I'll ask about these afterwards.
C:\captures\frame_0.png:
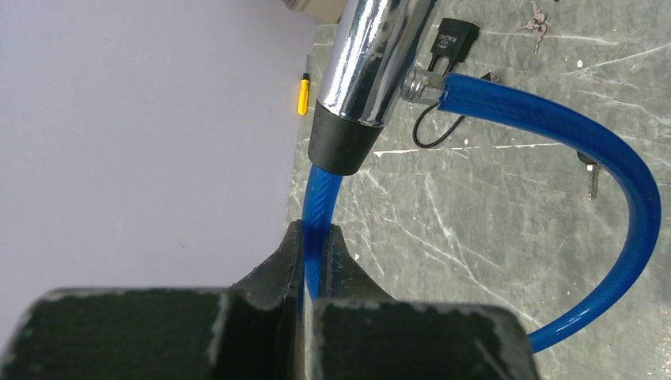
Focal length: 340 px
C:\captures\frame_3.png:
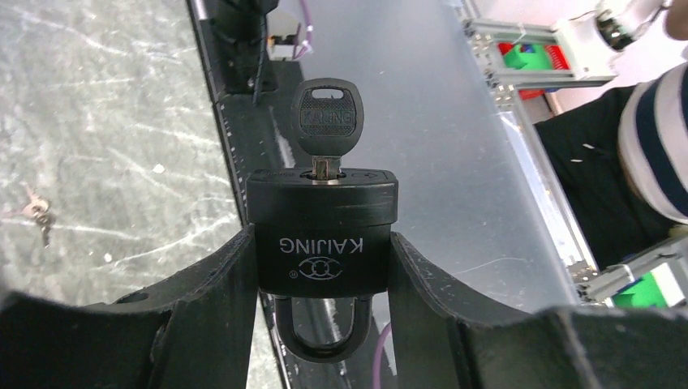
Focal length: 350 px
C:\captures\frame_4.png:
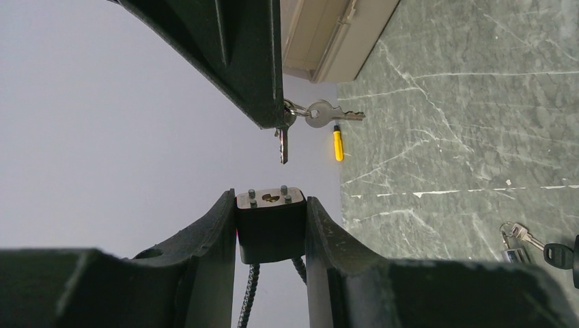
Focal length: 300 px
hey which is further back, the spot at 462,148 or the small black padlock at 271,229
spot at 462,148
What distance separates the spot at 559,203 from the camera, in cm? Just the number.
33.5
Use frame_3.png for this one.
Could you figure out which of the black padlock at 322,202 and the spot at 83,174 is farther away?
spot at 83,174
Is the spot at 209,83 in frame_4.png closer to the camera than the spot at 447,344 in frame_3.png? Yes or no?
No.
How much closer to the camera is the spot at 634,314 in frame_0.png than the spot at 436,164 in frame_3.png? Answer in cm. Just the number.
26.6
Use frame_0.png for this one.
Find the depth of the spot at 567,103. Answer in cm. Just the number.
35.6
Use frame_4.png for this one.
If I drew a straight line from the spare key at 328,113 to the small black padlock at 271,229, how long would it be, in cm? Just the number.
6.5
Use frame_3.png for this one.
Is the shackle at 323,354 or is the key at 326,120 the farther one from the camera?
shackle
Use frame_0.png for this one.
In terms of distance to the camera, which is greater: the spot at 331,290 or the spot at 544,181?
spot at 544,181
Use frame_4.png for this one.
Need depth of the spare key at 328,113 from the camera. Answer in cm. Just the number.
15.3
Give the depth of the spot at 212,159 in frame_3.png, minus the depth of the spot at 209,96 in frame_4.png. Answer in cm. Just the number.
-30.6
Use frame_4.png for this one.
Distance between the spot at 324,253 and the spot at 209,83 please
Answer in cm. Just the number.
71.8
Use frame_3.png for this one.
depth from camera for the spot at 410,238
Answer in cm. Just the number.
49.2
